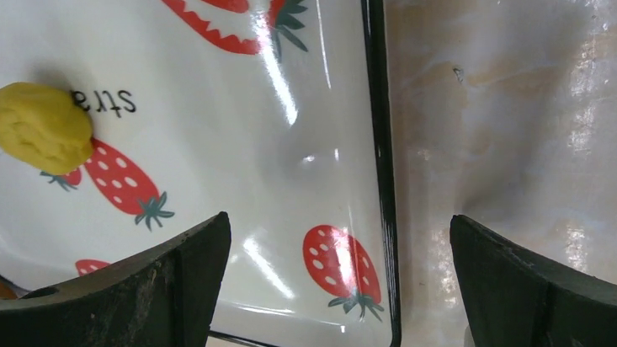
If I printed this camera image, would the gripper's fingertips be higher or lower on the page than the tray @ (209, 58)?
Lower
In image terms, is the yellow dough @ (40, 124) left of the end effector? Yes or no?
Yes
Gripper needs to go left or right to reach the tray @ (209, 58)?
left
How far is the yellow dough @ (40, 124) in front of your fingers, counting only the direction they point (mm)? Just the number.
37
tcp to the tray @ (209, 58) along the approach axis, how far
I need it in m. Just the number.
0.045
